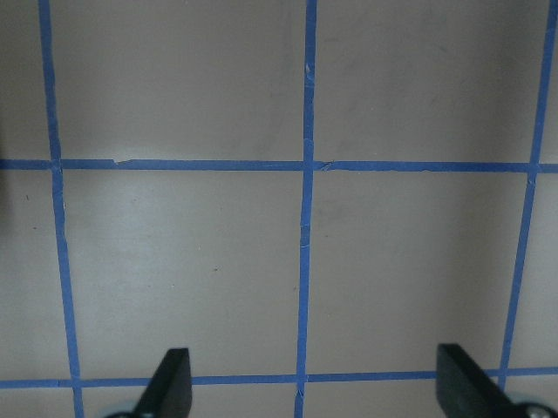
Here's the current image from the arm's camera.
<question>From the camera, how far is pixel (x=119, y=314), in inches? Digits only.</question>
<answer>17.6</answer>
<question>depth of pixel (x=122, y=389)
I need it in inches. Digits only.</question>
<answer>18.3</answer>
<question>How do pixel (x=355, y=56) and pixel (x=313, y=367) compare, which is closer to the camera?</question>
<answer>pixel (x=355, y=56)</answer>
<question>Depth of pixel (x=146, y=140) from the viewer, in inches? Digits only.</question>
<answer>16.1</answer>
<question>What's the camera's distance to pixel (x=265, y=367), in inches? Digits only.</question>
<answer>18.5</answer>
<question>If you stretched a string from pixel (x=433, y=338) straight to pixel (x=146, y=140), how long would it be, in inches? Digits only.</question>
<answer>15.3</answer>
